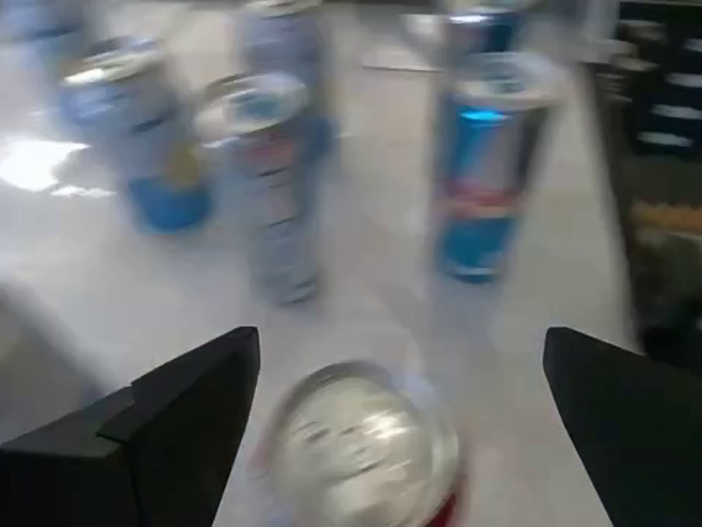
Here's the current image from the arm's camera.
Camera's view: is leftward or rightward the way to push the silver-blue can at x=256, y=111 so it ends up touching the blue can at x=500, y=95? rightward
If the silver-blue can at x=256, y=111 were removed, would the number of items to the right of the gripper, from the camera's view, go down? no
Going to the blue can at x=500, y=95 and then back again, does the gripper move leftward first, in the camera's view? no
